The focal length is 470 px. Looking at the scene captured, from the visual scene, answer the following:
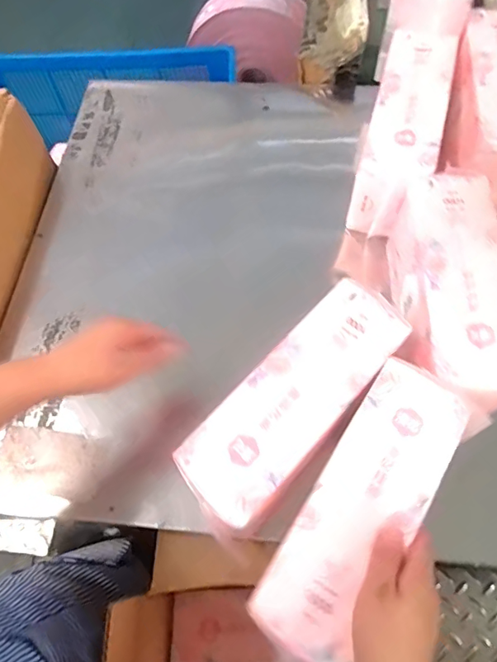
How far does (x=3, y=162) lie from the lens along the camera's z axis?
63.6 cm

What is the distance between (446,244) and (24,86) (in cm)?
147.4

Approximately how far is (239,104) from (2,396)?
2.144 ft

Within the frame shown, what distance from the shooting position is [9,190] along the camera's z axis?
652mm

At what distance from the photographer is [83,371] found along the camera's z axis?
39.5 centimetres

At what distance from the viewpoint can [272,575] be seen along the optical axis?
373 mm

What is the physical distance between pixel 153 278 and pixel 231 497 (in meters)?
0.56

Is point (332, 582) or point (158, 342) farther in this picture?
point (158, 342)

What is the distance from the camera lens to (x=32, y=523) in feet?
2.73

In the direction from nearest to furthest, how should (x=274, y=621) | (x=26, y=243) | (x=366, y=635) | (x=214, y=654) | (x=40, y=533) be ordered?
(x=366, y=635)
(x=274, y=621)
(x=214, y=654)
(x=26, y=243)
(x=40, y=533)

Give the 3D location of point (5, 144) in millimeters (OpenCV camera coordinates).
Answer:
(-324, -249, 630)

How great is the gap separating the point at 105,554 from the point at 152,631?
0.18m

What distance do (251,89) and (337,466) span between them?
2.228 ft

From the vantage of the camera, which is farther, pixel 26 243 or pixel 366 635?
pixel 26 243

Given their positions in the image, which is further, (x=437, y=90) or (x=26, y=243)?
(x=26, y=243)

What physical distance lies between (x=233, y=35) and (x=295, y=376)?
1490mm

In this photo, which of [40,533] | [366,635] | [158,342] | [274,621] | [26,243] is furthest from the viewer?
[40,533]

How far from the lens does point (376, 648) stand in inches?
12.22

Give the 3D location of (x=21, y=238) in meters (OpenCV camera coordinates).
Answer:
(-0.330, -0.133, 0.686)

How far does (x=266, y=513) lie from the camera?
19.69 inches

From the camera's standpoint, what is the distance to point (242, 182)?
0.85 metres

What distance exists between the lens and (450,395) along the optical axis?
0.43 metres

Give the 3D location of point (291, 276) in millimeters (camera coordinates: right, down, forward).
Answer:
(83, -106, 911)
